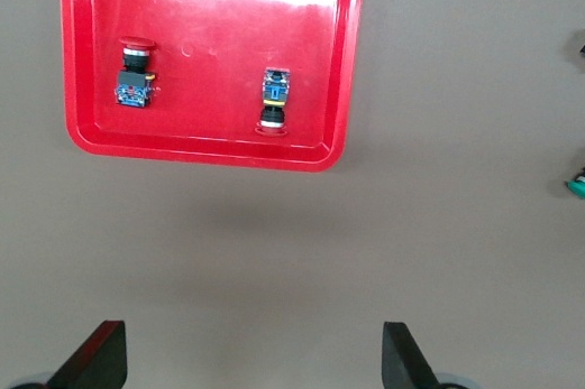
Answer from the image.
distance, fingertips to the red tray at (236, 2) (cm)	43
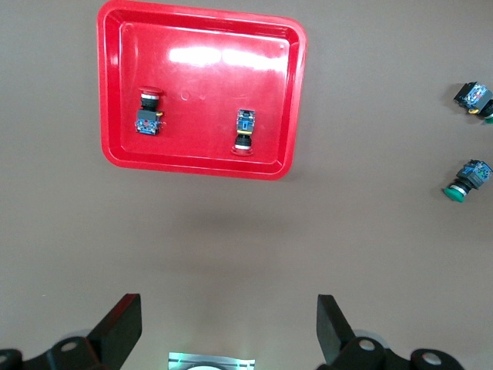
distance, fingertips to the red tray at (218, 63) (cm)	44
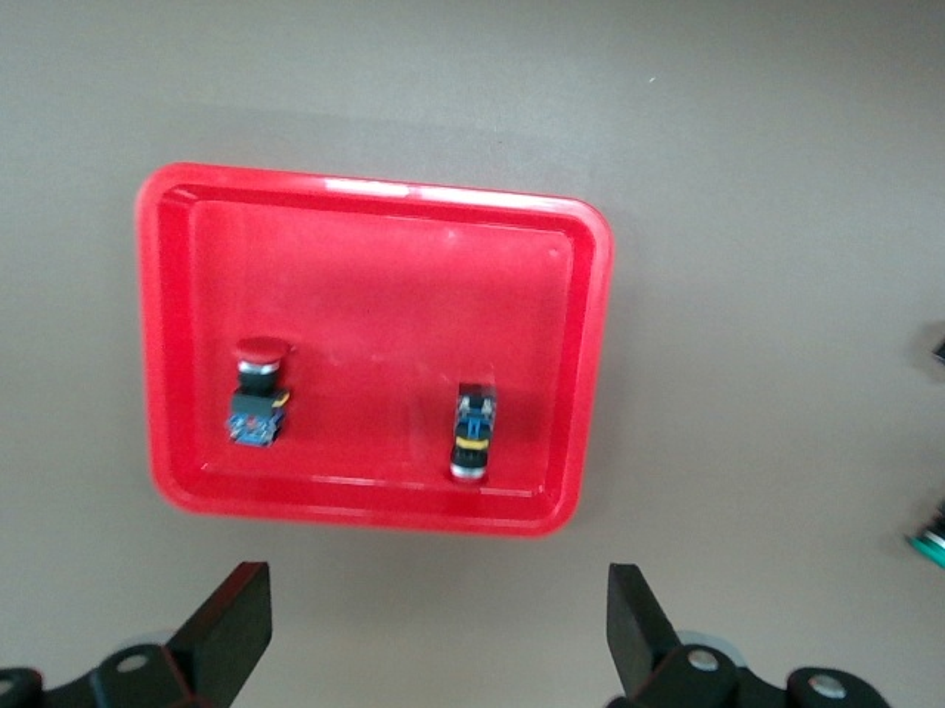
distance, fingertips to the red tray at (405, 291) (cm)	30
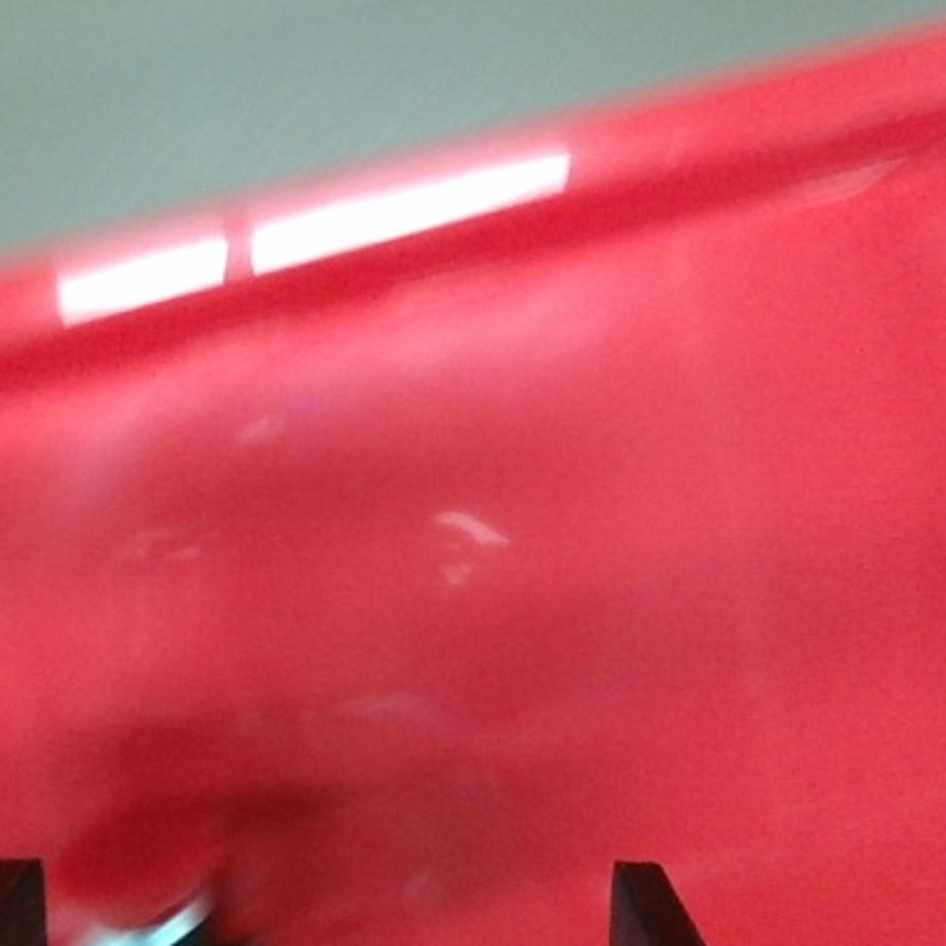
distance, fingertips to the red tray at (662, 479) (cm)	12
